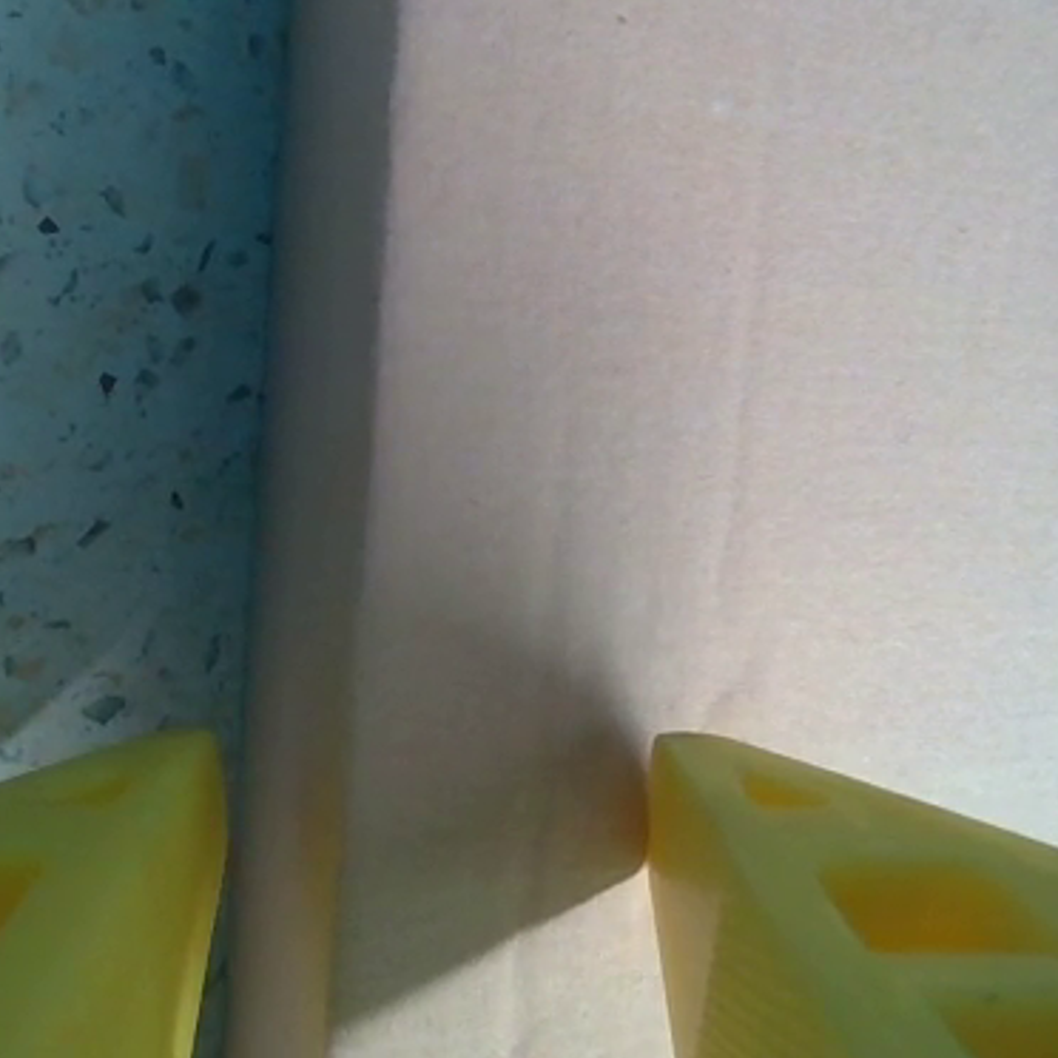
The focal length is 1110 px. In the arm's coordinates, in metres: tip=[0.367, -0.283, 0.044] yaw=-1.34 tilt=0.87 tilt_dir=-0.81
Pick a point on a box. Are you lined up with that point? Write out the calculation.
Box: at (797, 362)
Where the gripper would land if lowered straight down: (430, 789)
Gap right in the image ~ 0.030 m
Gap up in the image ~ 0.035 m
Image right, in the arm's axes = (cos(yaw), sin(yaw)) = (cos(-1.34), sin(-1.34)) = (0.229, -0.973)
Image up, in the arm's axes = (-sin(yaw), cos(yaw)) = (0.973, 0.229)
Move = gap right * image right + gap up * image up = 0.030 * (0.229, -0.973) + 0.035 * (0.973, 0.229) = (0.041, -0.021) m
Goal = tip + move = (0.367, -0.283) + (0.041, -0.021) = (0.408, -0.304) m
Length of the move = sqrt(0.041**2 + (-0.021)**2) = 0.046 m
Lined up (within 0.02 m)? 0.046 >= 0.02, so no
